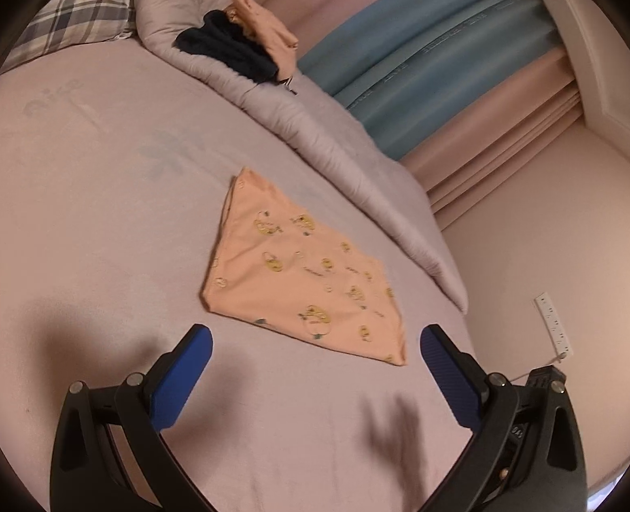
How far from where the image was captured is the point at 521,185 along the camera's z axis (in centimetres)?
104.2

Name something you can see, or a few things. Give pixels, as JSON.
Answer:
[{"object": "power strip", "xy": [554, 322]}, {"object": "pink bed sheet", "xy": [96, 217]}]

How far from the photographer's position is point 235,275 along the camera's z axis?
0.722 ft

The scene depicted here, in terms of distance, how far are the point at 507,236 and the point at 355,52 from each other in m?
1.214

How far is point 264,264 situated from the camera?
250 millimetres

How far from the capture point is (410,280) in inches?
23.44

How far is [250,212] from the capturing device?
0.944 feet

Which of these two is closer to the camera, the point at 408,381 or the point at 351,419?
the point at 351,419

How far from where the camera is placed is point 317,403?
21.1 cm

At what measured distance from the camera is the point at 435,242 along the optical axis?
0.790 metres

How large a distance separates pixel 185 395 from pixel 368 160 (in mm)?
813

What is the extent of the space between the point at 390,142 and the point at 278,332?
3.904 ft

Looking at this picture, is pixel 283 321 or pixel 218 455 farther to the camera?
pixel 283 321

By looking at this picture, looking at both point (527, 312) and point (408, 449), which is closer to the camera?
point (408, 449)

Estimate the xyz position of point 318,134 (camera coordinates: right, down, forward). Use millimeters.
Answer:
(6, -265, 496)

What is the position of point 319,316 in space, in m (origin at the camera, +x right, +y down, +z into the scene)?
(0.004, 0.067, 0.271)

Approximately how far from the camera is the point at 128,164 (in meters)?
0.187

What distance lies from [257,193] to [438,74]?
117.7 centimetres
